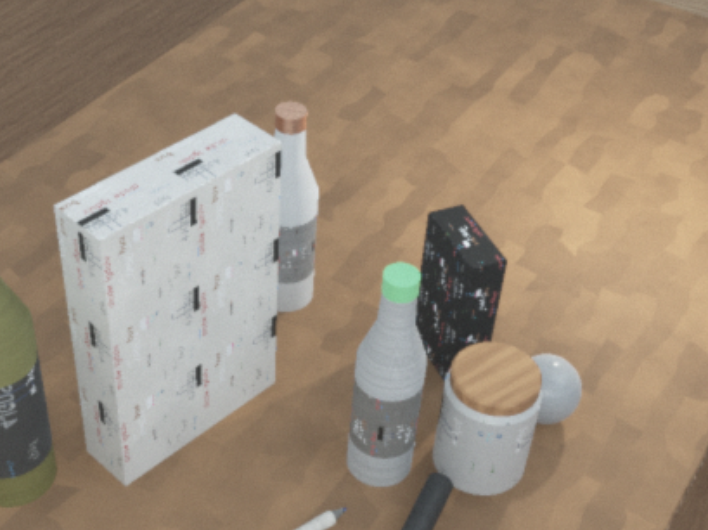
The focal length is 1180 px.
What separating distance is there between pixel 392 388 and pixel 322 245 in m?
0.368

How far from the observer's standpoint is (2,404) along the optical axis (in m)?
0.939

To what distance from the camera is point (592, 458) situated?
111.1 centimetres

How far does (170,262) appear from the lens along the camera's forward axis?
0.936 meters

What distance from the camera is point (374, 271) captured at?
4.245 ft

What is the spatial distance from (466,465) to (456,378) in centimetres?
8.6

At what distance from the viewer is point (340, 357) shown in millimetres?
1189

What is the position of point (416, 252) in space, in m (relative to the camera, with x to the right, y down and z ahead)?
(0.070, -0.014, 1.323)

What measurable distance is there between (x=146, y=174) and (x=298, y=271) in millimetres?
308

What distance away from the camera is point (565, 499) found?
1.071 metres

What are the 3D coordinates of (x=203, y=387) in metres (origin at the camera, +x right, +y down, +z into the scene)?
(-0.137, 0.111, 1.063)

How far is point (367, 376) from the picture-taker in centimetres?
98.5

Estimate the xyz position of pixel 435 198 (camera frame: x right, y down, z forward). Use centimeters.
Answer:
(9.6, -7.9, 140.0)

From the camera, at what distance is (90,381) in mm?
994

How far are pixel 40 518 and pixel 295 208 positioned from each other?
37.5 centimetres

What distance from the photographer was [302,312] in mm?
1236
